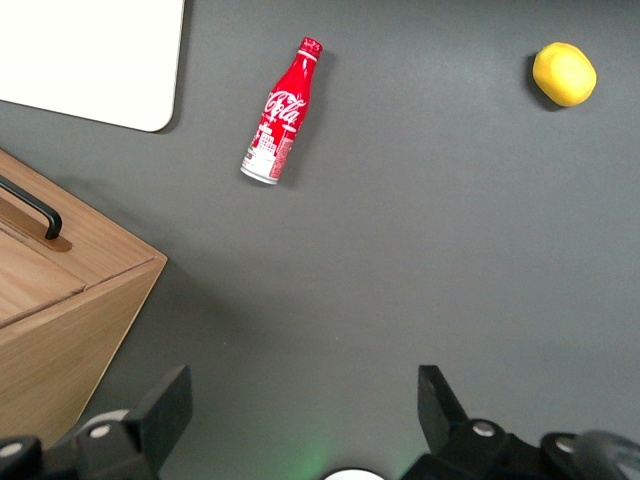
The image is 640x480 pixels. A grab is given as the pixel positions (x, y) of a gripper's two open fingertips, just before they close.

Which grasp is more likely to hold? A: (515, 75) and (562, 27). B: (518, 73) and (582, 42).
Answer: B

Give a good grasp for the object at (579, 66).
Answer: [[544, 42], [574, 109]]

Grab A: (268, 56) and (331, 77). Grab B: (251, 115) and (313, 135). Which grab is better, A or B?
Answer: B

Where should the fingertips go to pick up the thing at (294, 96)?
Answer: [[262, 101], [311, 124]]

